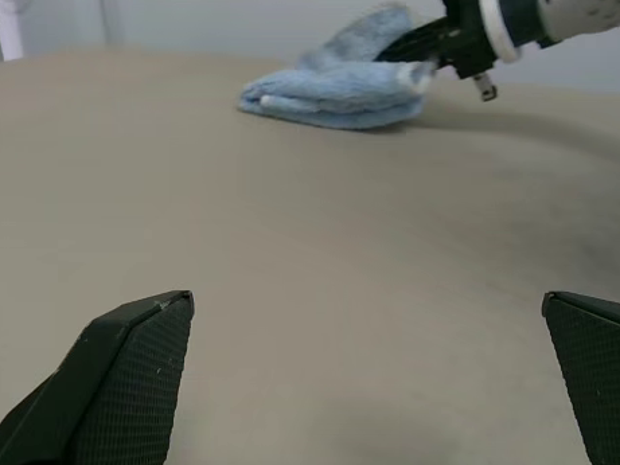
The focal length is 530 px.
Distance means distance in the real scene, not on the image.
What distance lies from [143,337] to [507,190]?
0.961ft

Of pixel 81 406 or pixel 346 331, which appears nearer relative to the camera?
pixel 81 406

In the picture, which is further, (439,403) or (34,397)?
(439,403)

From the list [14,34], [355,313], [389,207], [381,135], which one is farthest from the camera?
[14,34]

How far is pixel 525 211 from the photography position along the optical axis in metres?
0.300

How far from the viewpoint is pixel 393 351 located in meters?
0.186

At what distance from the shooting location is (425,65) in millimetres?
408

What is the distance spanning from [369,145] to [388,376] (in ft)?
0.804

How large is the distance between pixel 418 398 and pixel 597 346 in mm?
89

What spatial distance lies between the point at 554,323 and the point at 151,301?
0.075 m

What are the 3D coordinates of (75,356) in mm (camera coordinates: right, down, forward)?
(-31, 17, 70)

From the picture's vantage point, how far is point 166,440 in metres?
0.086

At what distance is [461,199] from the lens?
311mm

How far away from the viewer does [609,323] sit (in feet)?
0.266

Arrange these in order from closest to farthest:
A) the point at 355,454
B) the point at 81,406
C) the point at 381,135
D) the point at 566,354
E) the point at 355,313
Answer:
the point at 81,406
the point at 566,354
the point at 355,454
the point at 355,313
the point at 381,135

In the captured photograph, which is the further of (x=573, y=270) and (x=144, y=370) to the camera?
(x=573, y=270)

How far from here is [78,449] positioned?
6.0 cm

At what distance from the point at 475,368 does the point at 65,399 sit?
0.482 ft

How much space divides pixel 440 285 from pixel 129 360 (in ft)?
0.573

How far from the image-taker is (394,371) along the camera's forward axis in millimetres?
177

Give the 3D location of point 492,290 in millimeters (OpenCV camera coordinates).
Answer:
(78, 25, 224)

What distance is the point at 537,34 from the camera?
0.373m

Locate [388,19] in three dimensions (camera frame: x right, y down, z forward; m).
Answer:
(0.061, -0.166, 0.420)
